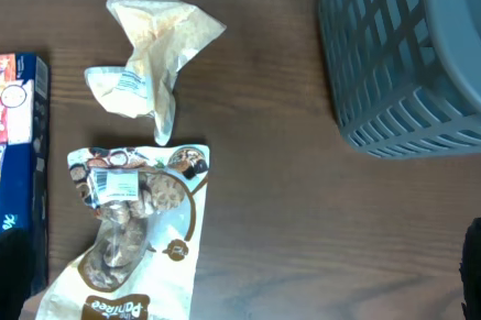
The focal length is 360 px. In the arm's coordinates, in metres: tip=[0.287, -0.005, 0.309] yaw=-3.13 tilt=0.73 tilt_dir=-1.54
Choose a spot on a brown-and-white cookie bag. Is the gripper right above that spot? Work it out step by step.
Brown-and-white cookie bag: at (140, 243)
Going straight down, the gripper lands at: (203, 229)
Gap right in the picture ≈ -0.065 m
Gap up in the picture ≈ -0.014 m
Picture right, in the arm's axes = (cos(yaw), sin(yaw)) = (cos(-3.13), sin(-3.13)) = (-1.000, -0.012)
Picture up, in the arm's axes = (-sin(yaw), cos(yaw)) = (0.012, -1.000)
Move = gap right × picture right + gap up × picture up = -0.065 × (-1.000, -0.012) + (-0.014) × (0.012, -1.000) = (0.065, 0.015) m
Goal = tip + move = (0.287, -0.005) + (0.065, 0.015) = (0.352, 0.010) m
Length of the move = √(0.065² + 0.015²) = 0.067 m
Lined up (within 0.02 m)? 0.067 ≥ 0.02, so no
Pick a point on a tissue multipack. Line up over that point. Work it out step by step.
Tissue multipack: at (1, 154)
Going straight down, the gripper lands at: (203, 229)
Gap right in the picture ≈ -0.211 m
Gap up in the picture ≈ 0.073 m
Picture right, in the arm's axes = (cos(yaw), sin(yaw)) = (cos(-3.13), sin(-3.13)) = (-1.000, -0.012)
Picture up, in the arm's axes = (-sin(yaw), cos(yaw)) = (0.012, -1.000)
Move = gap right × picture right + gap up × picture up = -0.211 × (-1.000, -0.012) + 0.073 × (0.012, -1.000) = (0.212, -0.070) m
Goal = tip + move = (0.287, -0.005) + (0.212, -0.070) = (0.499, -0.075) m
Length of the move = √(0.212² + (-0.070)²) = 0.223 m
Lined up to begin with (within 0.02 m)? 0.223 ≥ 0.02, so no
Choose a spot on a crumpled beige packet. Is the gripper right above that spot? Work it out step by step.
Crumpled beige packet: at (155, 45)
Going straight down, the gripper lands at: (203, 229)
Gap right in the picture ≈ -0.057 m
Gap up in the picture ≈ 0.203 m
Picture right, in the arm's axes = (cos(yaw), sin(yaw)) = (cos(-3.13), sin(-3.13)) = (-1.000, -0.012)
Picture up, in the arm's axes = (-sin(yaw), cos(yaw)) = (0.012, -1.000)
Move = gap right × picture right + gap up × picture up = -0.057 × (-1.000, -0.012) + 0.203 × (0.012, -1.000) = (0.059, -0.202) m
Goal = tip + move = (0.287, -0.005) + (0.059, -0.202) = (0.346, -0.207) m
Length of the move = √(0.059² + (-0.202)²) = 0.210 m
Lined up (within 0.02 m)? 0.210 ≥ 0.02, so no
